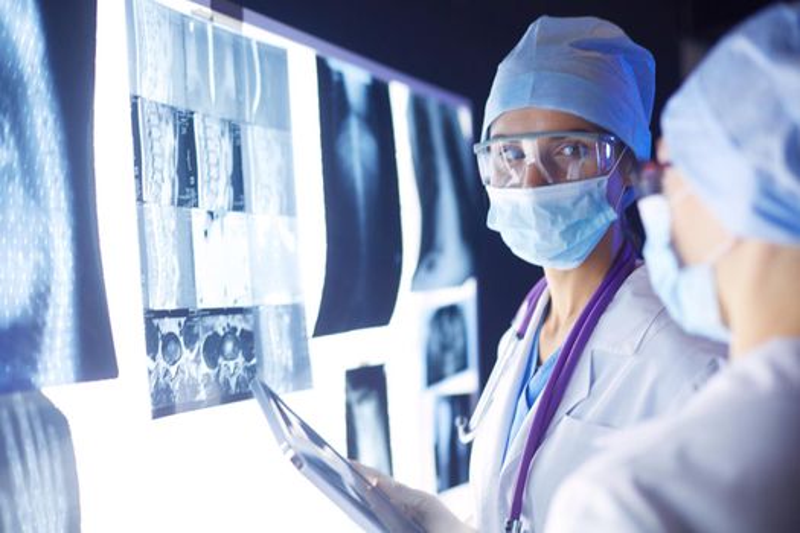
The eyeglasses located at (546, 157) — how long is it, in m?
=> 0.17m
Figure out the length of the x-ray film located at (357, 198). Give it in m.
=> 0.35m
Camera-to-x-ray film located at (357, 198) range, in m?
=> 1.87m
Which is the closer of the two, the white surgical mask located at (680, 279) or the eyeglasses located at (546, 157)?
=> the white surgical mask
